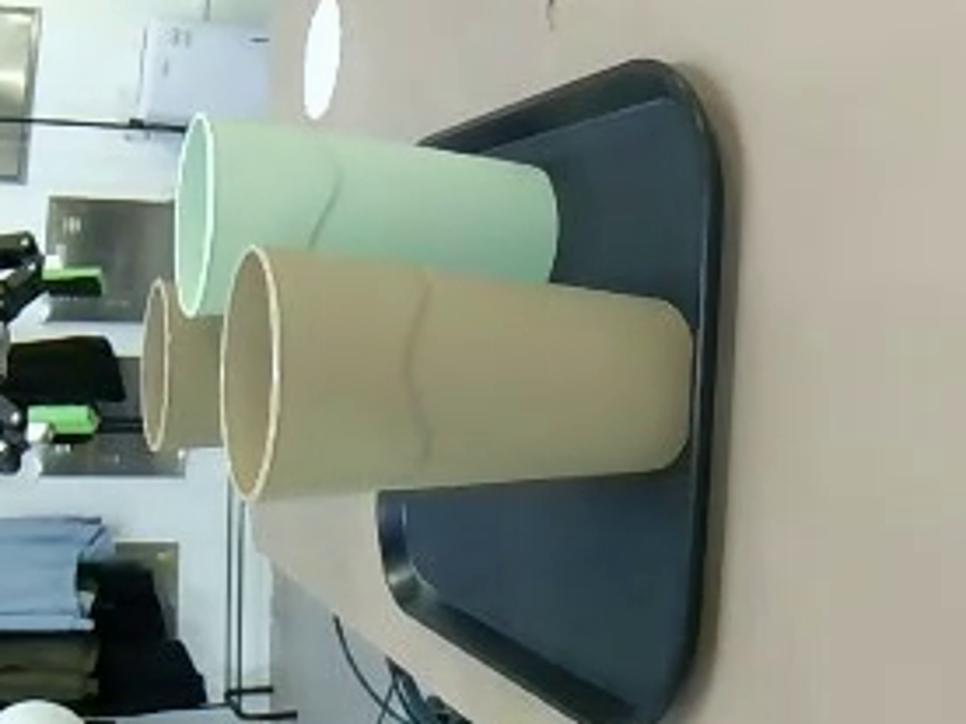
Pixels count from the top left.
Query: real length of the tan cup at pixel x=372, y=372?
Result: 0.169 metres
